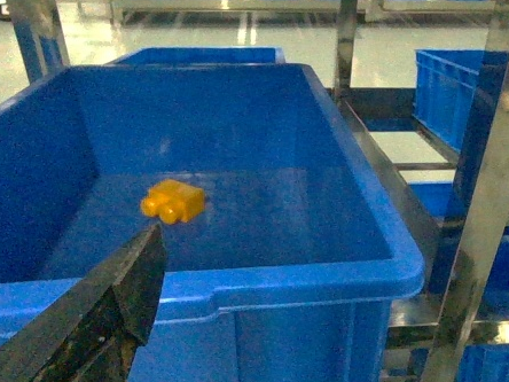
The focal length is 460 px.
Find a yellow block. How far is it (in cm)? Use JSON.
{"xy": [172, 200], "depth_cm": 58.0}
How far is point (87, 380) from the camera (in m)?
0.071
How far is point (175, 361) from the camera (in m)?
0.240
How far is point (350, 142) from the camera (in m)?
0.403
